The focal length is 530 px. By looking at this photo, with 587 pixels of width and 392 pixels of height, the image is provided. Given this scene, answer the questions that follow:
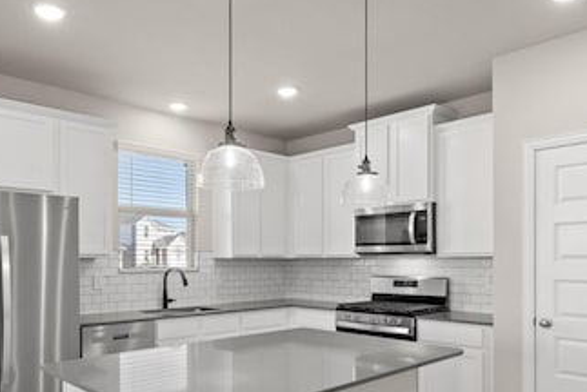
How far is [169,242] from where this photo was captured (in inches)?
192

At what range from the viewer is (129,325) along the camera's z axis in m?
3.73

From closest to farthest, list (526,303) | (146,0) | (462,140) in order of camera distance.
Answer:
(146,0), (526,303), (462,140)

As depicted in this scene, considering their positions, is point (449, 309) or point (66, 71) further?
point (449, 309)

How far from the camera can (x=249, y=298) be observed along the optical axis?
5.56m

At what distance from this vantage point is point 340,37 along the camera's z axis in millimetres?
3481

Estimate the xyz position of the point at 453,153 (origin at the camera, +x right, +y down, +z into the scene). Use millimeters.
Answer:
(1232, -310, 4423)

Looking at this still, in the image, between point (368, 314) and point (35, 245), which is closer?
point (35, 245)

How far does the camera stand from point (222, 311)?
4594mm

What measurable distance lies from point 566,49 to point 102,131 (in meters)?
3.15

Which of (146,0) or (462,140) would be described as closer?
(146,0)

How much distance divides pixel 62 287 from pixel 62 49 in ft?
5.07

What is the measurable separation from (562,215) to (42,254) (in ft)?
10.5

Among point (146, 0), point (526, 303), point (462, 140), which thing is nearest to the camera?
point (146, 0)

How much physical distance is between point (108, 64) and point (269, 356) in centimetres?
246

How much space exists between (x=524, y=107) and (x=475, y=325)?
1500 millimetres

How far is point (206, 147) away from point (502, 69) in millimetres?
2717

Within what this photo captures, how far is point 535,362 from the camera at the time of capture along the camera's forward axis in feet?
11.3

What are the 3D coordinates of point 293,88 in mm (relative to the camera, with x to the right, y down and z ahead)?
(-27, -850, 4439)

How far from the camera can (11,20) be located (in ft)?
9.84

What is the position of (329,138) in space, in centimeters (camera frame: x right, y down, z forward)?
(36, -59, 591)

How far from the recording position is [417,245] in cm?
446

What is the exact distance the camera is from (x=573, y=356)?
131 inches
